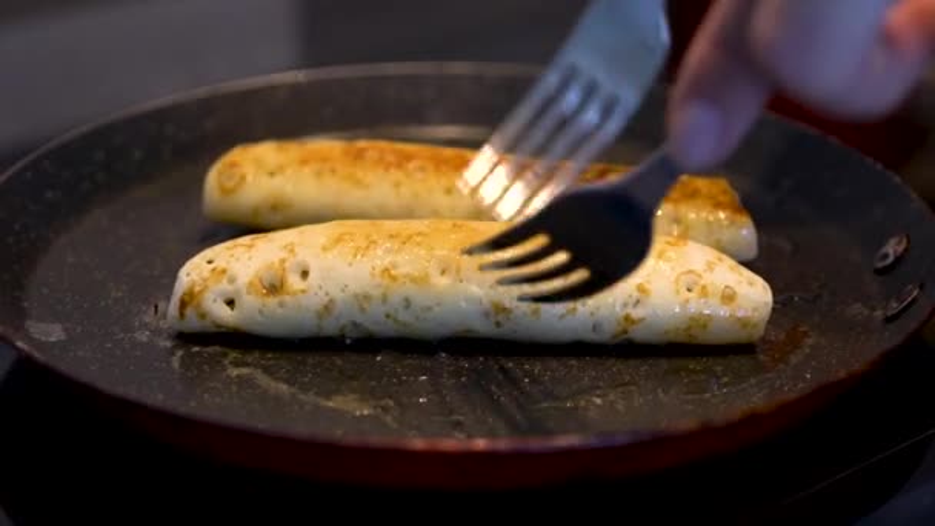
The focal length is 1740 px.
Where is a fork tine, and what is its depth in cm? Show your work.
Pixel: (562, 153)
Endpoints: (505, 219), (603, 103)
Apparent span = √((603 - 505)² + (219 - 103)²) = 152 px
Real span ≈ 4.1 cm
Depth = focal length × real span / apparent span = 1740 × 4.1 / 152 = 46.9 cm
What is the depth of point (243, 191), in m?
0.493
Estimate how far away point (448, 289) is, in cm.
44.3
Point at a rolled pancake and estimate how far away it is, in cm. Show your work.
Pixel: (454, 288)
Endpoints: (177, 279), (768, 302)
Apparent span = √((768 - 177)² + (302 - 279)²) = 591 px
Real span ≈ 15.1 cm
Depth = focal length × real span / apparent span = 1740 × 15.1 / 591 = 44.5 cm
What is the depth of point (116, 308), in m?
0.457
